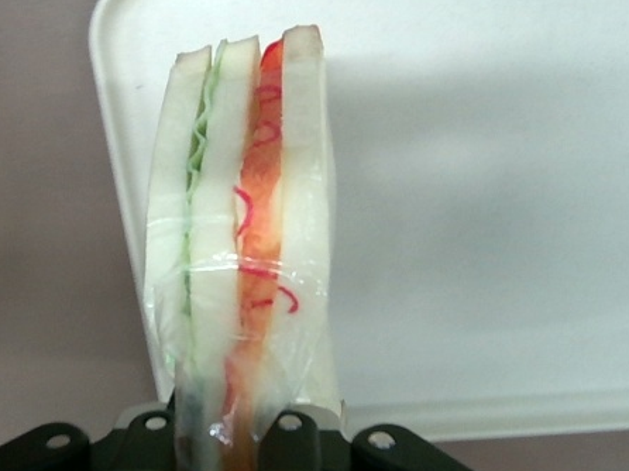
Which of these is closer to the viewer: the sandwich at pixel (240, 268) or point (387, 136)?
sandwich at pixel (240, 268)
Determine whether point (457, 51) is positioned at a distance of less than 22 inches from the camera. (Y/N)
Y
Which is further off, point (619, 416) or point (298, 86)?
point (619, 416)
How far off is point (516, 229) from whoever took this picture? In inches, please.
11.4
